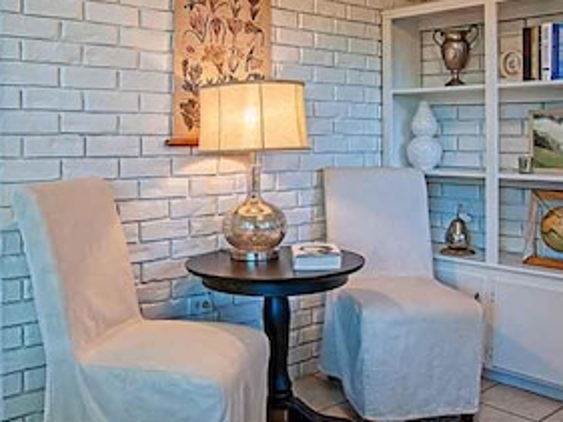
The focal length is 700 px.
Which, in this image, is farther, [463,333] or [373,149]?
[373,149]

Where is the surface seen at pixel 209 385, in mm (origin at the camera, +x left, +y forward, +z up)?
(211, 2060, -496)

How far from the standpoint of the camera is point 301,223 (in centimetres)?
346

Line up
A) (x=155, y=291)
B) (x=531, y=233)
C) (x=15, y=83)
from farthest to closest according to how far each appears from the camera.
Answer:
(x=531, y=233), (x=155, y=291), (x=15, y=83)

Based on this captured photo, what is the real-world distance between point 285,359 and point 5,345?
3.33 feet

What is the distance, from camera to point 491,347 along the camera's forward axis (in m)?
3.42

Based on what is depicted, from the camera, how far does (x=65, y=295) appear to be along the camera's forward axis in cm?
220

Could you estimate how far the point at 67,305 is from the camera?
2.19 m

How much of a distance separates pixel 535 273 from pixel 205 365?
1.78 m

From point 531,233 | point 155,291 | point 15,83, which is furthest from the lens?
point 531,233

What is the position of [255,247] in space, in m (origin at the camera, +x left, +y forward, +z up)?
(0.11, 2.75, -0.14)

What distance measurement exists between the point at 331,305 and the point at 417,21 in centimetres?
174

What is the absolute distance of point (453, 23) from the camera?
3.85 metres

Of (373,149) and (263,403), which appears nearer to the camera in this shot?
(263,403)

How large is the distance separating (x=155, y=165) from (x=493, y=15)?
5.84 feet

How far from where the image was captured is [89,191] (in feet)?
8.02

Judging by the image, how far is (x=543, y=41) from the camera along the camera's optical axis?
3.24m

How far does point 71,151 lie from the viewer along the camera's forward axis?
2.57 m

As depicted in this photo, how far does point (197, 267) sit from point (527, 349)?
5.32ft

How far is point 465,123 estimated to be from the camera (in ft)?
12.6

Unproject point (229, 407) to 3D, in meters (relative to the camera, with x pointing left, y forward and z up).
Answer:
(0.16, 2.09, -0.56)

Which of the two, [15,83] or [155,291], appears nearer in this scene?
[15,83]

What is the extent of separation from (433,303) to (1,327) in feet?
5.54
